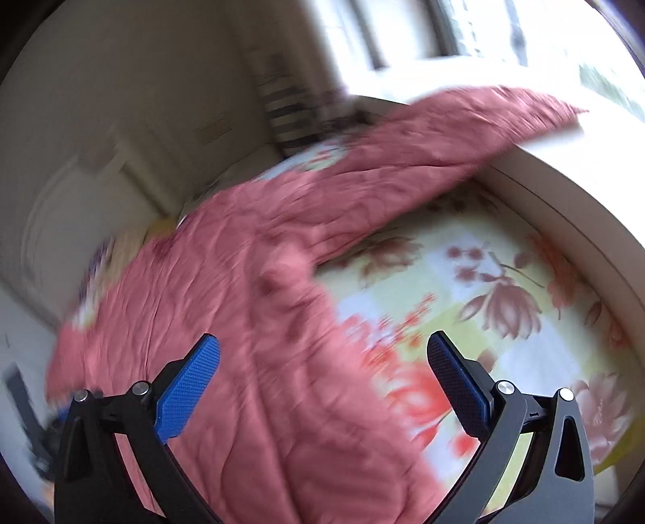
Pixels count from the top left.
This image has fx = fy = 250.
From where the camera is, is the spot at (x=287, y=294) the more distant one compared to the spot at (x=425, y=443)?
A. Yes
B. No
A. Yes

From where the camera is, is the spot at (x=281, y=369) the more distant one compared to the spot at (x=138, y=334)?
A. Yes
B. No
B. No

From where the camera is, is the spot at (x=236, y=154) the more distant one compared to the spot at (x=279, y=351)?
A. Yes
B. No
A. Yes

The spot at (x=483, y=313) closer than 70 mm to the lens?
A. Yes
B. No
B. No

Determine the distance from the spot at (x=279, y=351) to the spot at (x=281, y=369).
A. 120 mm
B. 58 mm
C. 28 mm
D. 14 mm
D. 14 mm

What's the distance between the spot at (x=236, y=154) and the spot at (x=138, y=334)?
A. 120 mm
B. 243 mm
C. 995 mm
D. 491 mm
C. 995 mm

